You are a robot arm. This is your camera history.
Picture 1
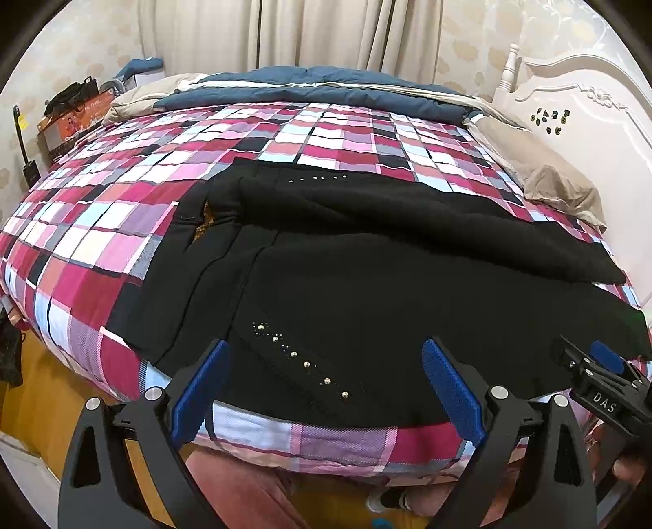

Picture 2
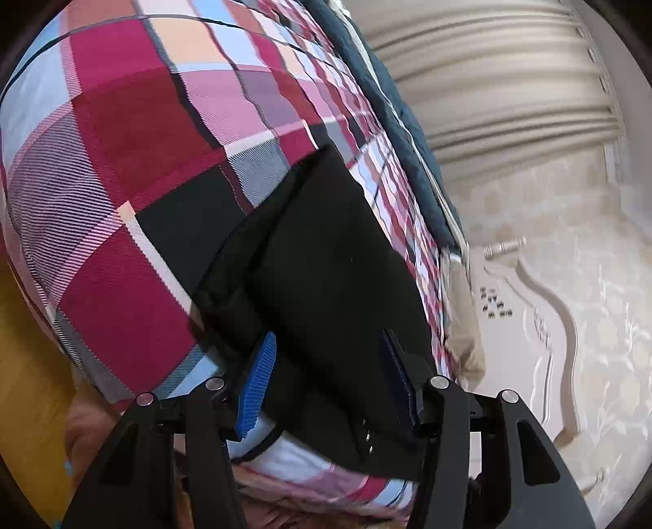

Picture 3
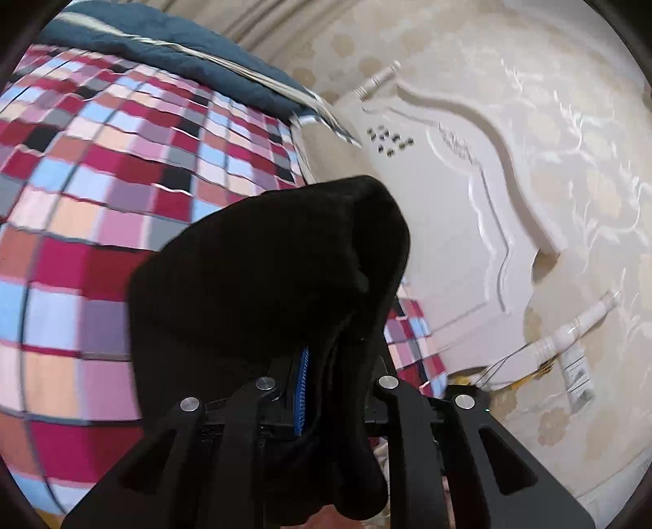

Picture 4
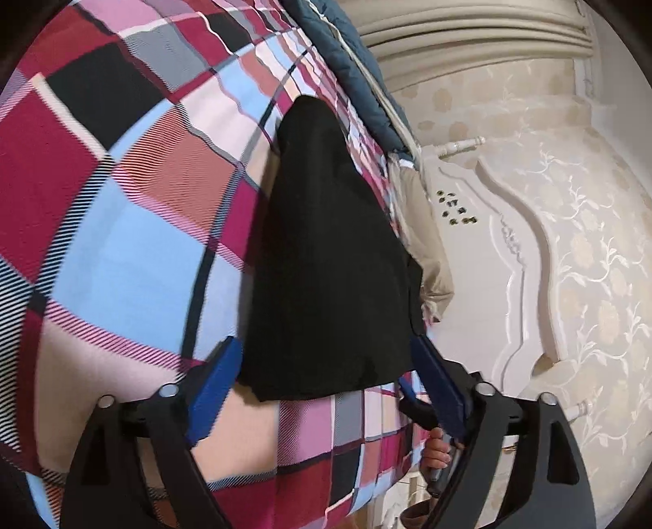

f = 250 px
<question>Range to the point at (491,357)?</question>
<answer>Depth: 73 cm.</answer>
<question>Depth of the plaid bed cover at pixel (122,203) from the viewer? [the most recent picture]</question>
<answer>Its depth is about 7 cm.</answer>
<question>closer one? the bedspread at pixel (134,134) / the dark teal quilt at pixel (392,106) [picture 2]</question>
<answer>I'd say the bedspread.</answer>
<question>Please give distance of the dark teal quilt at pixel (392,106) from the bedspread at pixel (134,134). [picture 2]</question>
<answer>~88 cm</answer>
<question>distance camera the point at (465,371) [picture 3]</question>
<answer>It's roughly 64 cm from the lens.</answer>
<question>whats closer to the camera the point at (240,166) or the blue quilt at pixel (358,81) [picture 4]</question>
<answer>The point at (240,166), by the look of it.</answer>
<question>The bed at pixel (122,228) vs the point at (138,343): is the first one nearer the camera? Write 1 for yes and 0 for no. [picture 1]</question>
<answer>0</answer>
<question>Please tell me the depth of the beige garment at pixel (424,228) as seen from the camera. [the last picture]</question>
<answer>Looks like 69 cm.</answer>
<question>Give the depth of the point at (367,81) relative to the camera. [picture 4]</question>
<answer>63 cm from the camera.</answer>
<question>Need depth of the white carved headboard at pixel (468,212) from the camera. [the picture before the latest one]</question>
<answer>Its depth is about 73 cm.</answer>
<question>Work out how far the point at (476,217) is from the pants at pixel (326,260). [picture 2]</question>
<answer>184 cm or so.</answer>
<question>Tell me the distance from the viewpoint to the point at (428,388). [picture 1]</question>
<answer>The camera is 16 cm from the point at (428,388).</answer>
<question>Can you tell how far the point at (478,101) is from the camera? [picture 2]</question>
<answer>I'd estimate 111 cm.</answer>
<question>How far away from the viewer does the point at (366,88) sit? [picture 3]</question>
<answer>Maybe 119 cm.</answer>
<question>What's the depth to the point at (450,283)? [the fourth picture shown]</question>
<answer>About 79 cm.</answer>
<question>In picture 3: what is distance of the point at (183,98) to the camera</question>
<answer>About 44 cm.</answer>
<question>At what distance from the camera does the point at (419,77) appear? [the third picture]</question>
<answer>Somewhere near 98 cm.</answer>
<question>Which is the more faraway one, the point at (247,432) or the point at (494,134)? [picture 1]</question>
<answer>Farther: the point at (494,134)</answer>
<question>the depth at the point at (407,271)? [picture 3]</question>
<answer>About 85 cm from the camera.</answer>
